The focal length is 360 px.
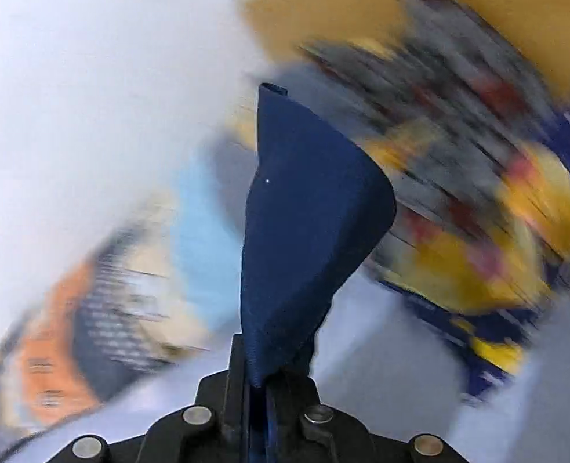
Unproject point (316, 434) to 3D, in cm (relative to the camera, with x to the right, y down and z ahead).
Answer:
(0.8, 4.5, 7.0)

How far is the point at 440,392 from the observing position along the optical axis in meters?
0.287

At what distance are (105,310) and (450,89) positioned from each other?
1.923ft

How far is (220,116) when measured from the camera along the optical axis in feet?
3.365

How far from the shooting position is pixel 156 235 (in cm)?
54.2

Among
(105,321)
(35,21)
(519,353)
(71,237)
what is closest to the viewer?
(519,353)

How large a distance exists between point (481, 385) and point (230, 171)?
1.353 feet

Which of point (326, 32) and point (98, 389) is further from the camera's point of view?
point (326, 32)

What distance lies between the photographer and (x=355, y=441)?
0.216 feet

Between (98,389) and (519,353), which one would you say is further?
(98,389)

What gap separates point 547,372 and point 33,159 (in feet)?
3.891

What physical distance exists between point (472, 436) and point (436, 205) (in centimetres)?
23.6

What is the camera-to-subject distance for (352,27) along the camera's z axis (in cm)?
65.5

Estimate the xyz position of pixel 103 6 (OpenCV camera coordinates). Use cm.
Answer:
(-49.1, -65.0, 76.8)

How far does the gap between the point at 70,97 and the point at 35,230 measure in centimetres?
41.8

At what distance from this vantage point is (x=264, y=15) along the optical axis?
34.39 inches

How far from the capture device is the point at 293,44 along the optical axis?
2.887ft

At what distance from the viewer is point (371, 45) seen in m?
0.454

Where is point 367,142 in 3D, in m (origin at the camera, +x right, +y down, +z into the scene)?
(0.103, -0.110, 0.427)

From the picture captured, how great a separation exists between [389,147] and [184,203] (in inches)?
12.50

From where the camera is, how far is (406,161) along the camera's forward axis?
0.398 meters

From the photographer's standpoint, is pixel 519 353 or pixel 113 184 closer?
pixel 519 353

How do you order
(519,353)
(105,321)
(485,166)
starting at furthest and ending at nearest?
1. (105,321)
2. (485,166)
3. (519,353)
